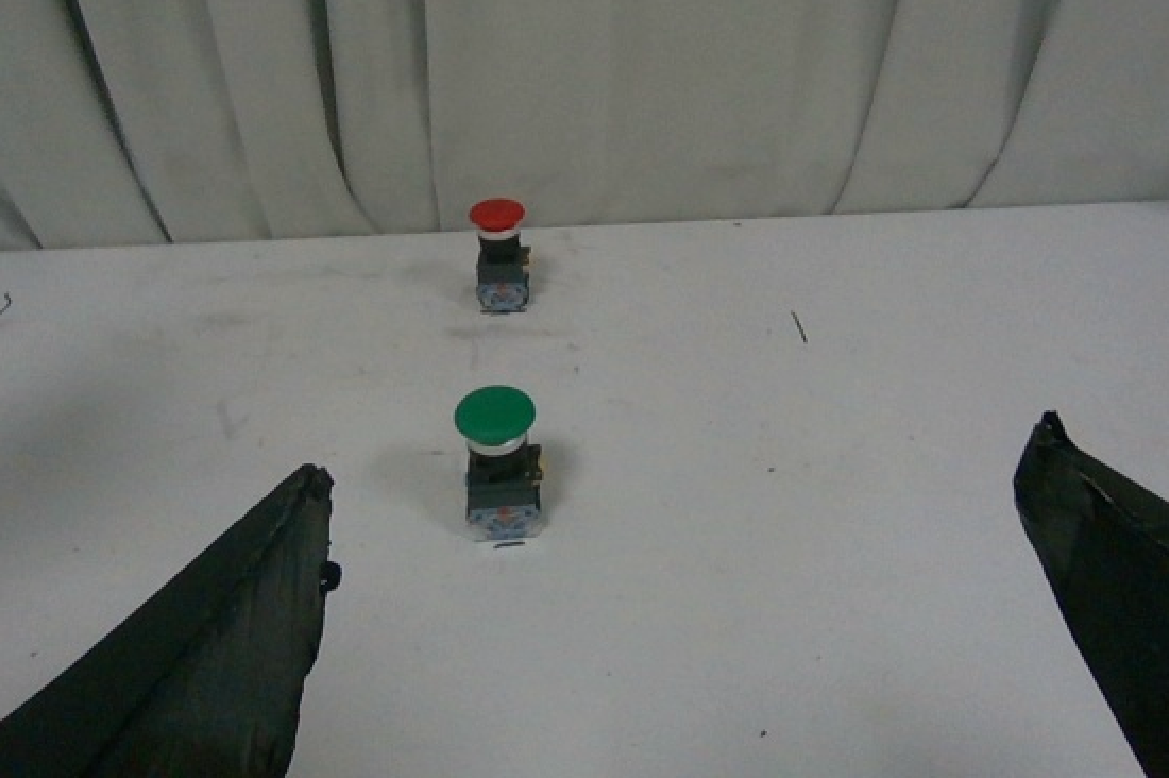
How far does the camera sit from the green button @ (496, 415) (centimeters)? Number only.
39

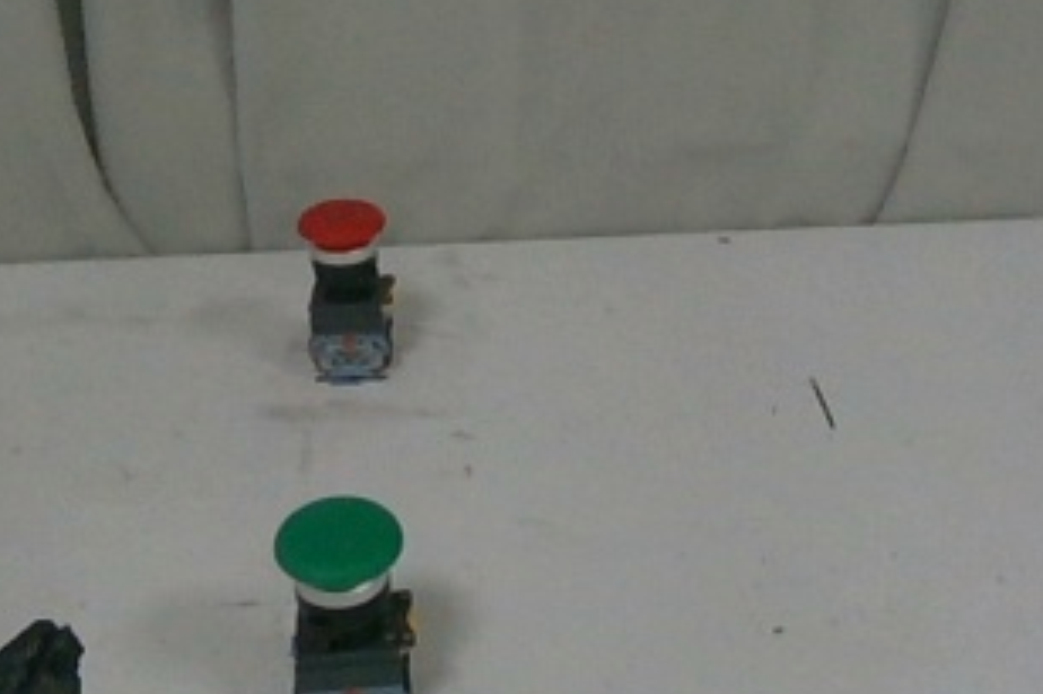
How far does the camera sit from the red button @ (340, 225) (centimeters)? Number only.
58

